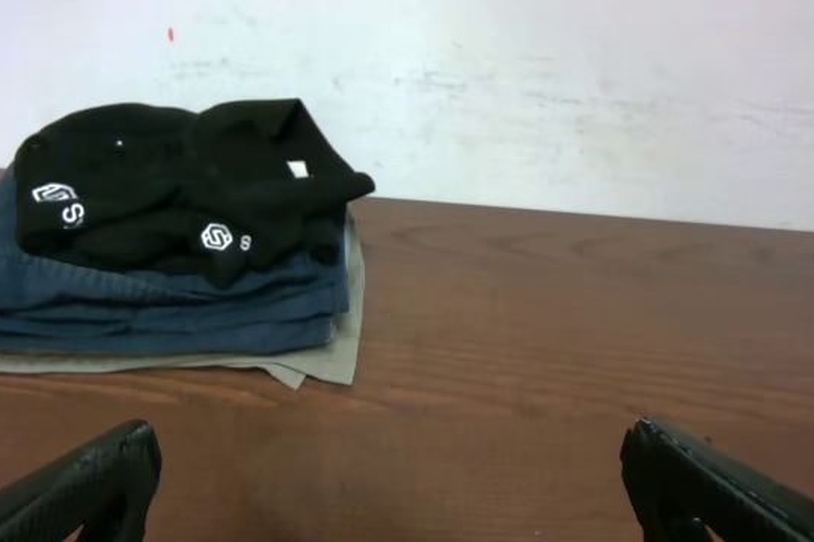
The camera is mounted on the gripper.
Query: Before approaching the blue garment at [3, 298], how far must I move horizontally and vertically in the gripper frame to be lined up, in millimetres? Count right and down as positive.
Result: (-227, 66)
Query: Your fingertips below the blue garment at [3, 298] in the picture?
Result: yes
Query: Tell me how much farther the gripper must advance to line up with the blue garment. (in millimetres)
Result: 175
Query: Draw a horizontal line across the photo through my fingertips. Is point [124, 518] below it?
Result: yes
